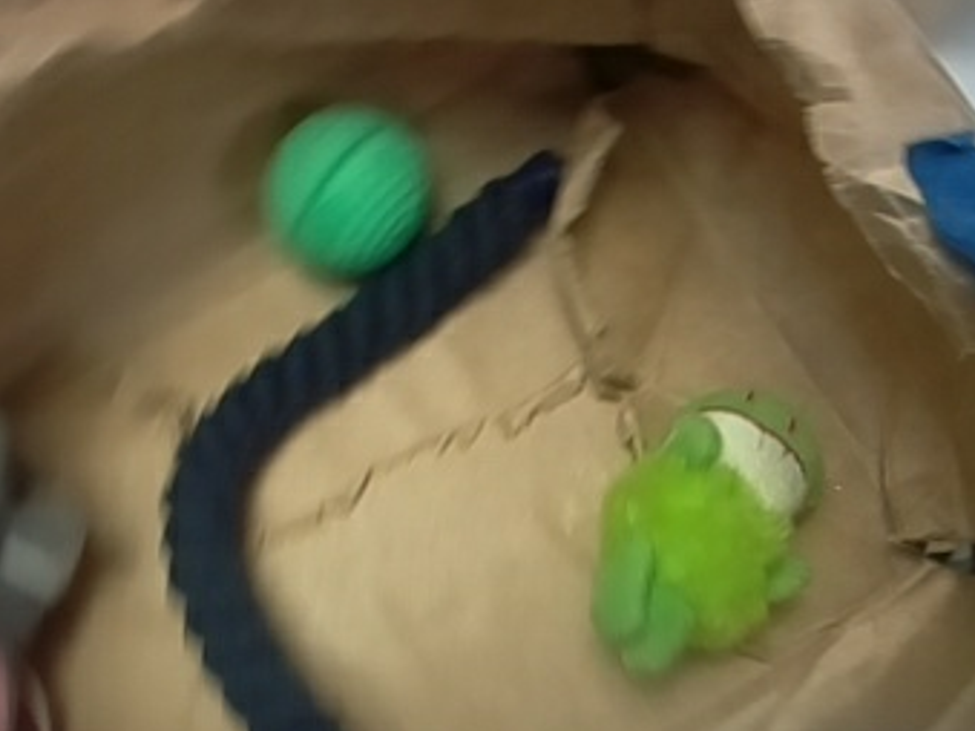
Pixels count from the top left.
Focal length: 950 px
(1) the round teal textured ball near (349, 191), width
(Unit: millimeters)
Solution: ~43 mm
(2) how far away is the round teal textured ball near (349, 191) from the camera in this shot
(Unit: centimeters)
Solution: ~23.1 cm
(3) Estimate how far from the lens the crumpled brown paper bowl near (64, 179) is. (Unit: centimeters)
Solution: ~23.0 cm
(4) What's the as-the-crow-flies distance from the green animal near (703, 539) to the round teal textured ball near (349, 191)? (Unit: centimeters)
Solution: ~11.7 cm
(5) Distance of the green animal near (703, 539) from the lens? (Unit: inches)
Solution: ~8.1 in
